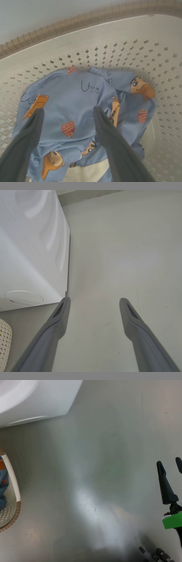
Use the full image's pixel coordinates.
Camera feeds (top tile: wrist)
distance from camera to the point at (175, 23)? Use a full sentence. The distance from the camera to the point at (175, 23) is 12.7 centimeters.
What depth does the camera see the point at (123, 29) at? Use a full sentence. The point at (123, 29) has a depth from the camera of 13.9 centimeters.
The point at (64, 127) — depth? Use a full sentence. The depth at the point at (64, 127) is 14.4 centimeters.
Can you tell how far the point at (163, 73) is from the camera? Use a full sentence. The depth at the point at (163, 73) is 18.8 centimeters.
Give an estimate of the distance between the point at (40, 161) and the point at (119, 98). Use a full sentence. The vector from the point at (40, 161) to the point at (119, 98) has a length of 14.3 centimeters.
